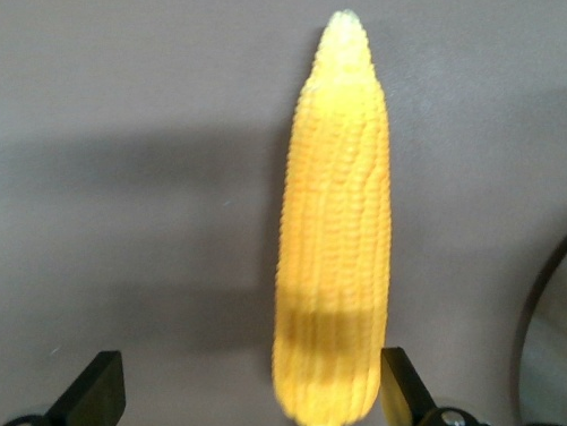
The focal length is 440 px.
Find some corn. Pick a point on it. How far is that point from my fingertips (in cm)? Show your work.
Where the fingertips would meet: at (253, 356), depth: about 16.4 cm
Corn: at (332, 240), depth: about 17.1 cm
Ahead = object depth - fingertip depth = 17.1 - 16.4 = 0.7 cm
Right of the fingertips: about 3.0 cm
Down from the fingertips: about -4.3 cm
Total distance = sqrt(ahead^2 + right^2 + down^2) = sqrt(0.7^2 + 3.0^2 + (-4.3)^2) = 5.3 cm
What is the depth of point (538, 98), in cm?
20.9
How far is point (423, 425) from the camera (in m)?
0.102
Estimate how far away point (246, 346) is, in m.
0.228
